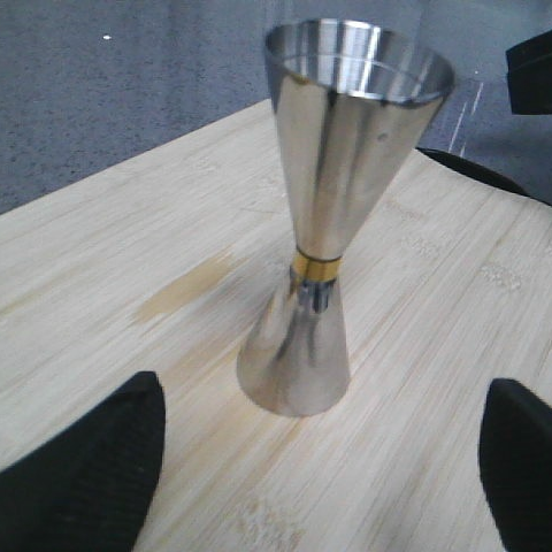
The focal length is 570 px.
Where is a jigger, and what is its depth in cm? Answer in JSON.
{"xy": [328, 220], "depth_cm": 14.9}
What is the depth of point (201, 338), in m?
0.210
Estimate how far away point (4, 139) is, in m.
0.320
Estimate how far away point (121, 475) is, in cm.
8.9
